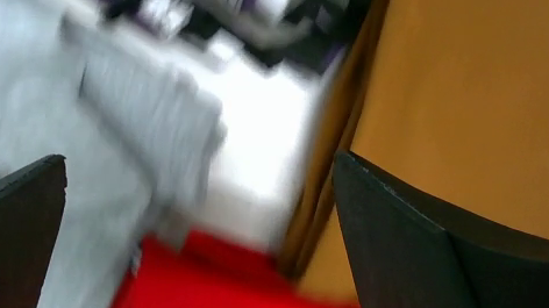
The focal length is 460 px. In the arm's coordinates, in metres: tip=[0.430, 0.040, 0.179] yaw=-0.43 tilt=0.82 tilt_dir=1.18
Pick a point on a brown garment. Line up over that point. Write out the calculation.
Brown garment: at (480, 30)
Where the gripper would land: (215, 127)
Gap right in the image ≈ 0.135 m
Gap up in the image ≈ 0.050 m
Image right, in the arm's axes = (cos(yaw), sin(yaw)) = (cos(-0.43), sin(-0.43)) = (0.909, -0.417)
Image up, in the arm's axes = (-sin(yaw), cos(yaw)) = (0.417, 0.909)
Move = gap right × image right + gap up × image up = 0.135 × (0.909, -0.417) + 0.050 × (0.417, 0.909) = (0.144, -0.011) m
New position = tip + move = (0.430, 0.040) + (0.144, -0.011) = (0.574, 0.029) m
Length of the move = √(0.144² + (-0.011)²) = 0.144 m
Lined up to begin with (within 0.02 m)? 0.144 ≥ 0.02, so no
